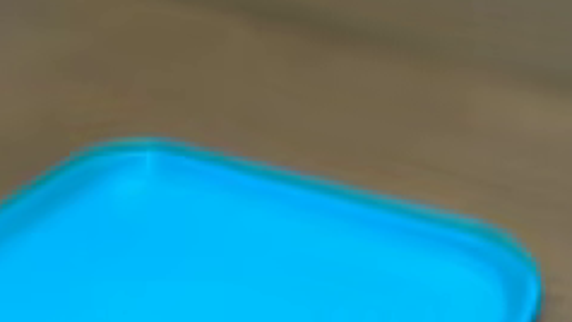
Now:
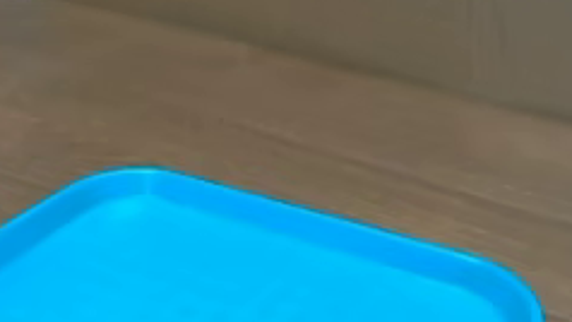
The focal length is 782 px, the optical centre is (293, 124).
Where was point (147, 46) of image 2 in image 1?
[144, 20]
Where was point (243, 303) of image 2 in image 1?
[245, 279]
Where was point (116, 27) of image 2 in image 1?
[112, 1]
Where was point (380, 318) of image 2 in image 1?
[381, 291]
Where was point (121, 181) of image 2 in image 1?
[121, 158]
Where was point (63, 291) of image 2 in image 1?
[66, 270]
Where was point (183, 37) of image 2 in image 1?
[180, 10]
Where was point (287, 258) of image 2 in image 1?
[287, 232]
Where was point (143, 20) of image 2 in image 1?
out of view
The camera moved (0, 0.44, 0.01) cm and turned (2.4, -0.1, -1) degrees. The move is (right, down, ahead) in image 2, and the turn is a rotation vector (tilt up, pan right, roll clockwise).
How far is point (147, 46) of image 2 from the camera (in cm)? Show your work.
Same point in image 1: (144, 20)
Lens distortion: small
Without the rotation = (144, 20) rotated by (-2.4, 0.1, 1) degrees = (148, 51)
Disparity in y = 51 − 46 = 5 px, too small to triangulate
Estimated depth ≈ 82.0 cm
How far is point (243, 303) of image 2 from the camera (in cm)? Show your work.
Same point in image 1: (245, 279)
Lens distortion: small
Without the rotation = (245, 279) rotated by (-2.4, 0.1, 1) degrees = (243, 312)
Disparity in y = 312 − 303 = 9 px, too small to triangulate
Estimated depth ≈ 41.9 cm
